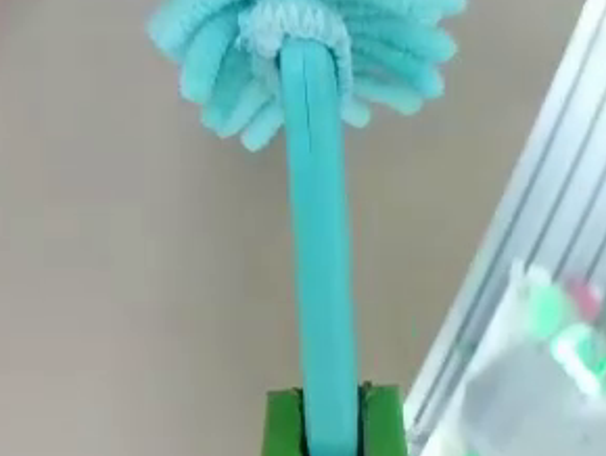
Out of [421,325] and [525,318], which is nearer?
[421,325]

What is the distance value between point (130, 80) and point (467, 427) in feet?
1.42

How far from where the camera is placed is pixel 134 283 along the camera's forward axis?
48.1 centimetres

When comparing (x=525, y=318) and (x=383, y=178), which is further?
(x=525, y=318)

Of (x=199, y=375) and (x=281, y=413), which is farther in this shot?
(x=199, y=375)

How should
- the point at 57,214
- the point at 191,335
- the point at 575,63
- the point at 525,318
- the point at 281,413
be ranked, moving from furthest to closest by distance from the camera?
the point at 525,318 > the point at 575,63 > the point at 191,335 > the point at 57,214 > the point at 281,413

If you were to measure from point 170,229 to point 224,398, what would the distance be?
129 mm

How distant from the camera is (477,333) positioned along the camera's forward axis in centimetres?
65.5

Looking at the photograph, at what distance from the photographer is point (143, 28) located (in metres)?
0.44

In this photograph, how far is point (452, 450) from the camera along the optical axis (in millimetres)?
690

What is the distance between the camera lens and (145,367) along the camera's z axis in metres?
0.50

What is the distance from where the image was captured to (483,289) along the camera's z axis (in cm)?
64.1

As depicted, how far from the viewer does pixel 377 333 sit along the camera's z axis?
1.647ft

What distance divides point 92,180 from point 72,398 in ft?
0.53

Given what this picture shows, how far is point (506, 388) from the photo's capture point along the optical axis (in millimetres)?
627

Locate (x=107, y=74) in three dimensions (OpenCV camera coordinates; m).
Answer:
(-0.116, -0.091, 0.434)

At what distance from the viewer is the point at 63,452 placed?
526 millimetres

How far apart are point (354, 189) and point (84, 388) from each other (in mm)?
231

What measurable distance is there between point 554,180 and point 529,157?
0.03 metres

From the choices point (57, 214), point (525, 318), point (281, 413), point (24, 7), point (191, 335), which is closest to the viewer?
point (281, 413)

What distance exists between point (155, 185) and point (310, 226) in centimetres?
34.2

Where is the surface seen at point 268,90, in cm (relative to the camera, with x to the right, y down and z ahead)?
(-0.7, -2.6, 14.4)

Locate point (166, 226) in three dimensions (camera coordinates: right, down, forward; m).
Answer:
(-0.085, -0.001, 0.468)
